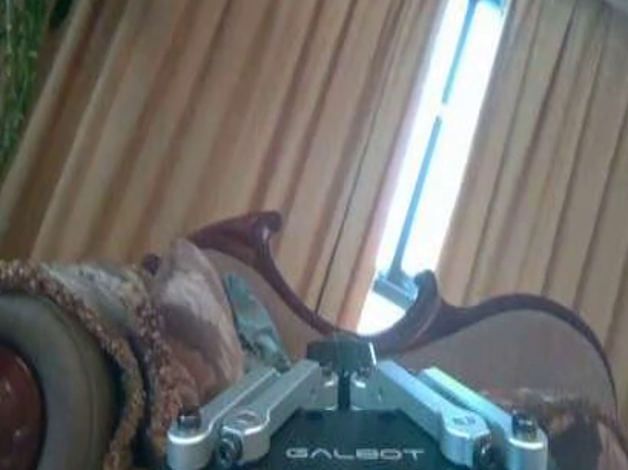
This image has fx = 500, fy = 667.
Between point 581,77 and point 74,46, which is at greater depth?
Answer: Point 581,77.
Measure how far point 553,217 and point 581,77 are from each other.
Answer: 0.59 metres.
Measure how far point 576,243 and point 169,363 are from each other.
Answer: 2.38 metres.
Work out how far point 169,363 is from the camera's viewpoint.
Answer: 0.84 metres.
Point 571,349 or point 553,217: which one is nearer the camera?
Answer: Point 571,349.
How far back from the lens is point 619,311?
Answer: 2.71 metres.
